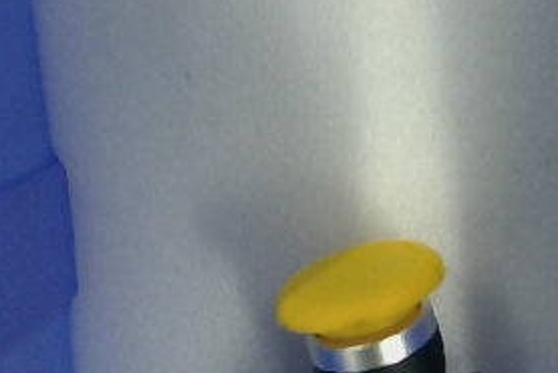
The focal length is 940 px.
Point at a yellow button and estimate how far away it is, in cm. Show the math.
Position in the image: (367, 303)
Edges: (280, 323), (444, 268)
Span in pixels = sqrt((444 - 280)**2 + (323 - 268)**2) = 173 px
True span ~ 4.0 cm
Distance = focal length * true span / span in pixels = 940 * 4.0 / 173 = 21.7 cm
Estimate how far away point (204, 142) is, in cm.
22.3
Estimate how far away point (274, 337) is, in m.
0.229
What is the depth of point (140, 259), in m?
0.226
